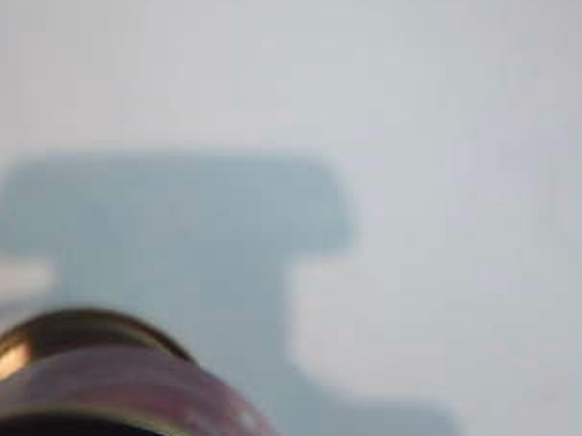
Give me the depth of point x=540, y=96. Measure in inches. The depth is 9.7 in.
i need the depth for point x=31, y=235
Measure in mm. Roughly 214 mm.
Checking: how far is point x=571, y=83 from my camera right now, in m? 0.248 m, roughly.
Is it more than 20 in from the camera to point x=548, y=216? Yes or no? no
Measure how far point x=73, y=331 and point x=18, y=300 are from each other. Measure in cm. 1.7 cm or so.
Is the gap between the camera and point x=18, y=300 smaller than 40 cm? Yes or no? yes
